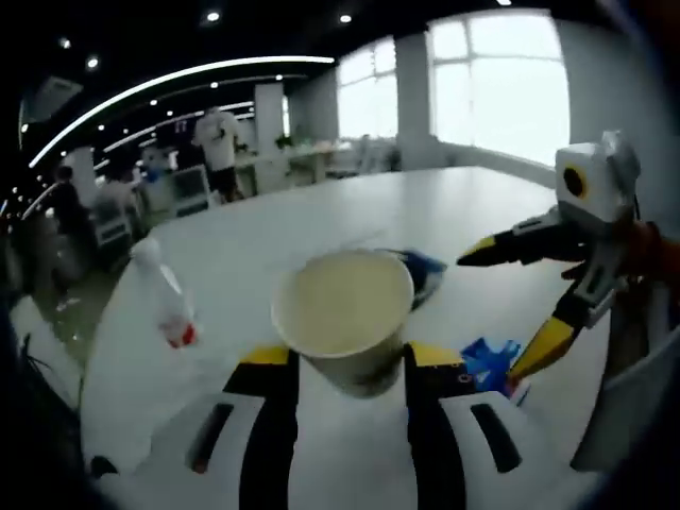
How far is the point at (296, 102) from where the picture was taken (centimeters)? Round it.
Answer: 500 cm.
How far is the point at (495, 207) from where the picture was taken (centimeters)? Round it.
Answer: 71 cm.
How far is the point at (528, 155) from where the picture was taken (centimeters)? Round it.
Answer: 157 cm.
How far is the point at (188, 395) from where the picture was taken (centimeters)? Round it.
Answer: 18 cm.
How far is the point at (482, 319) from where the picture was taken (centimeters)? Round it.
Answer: 28 cm.
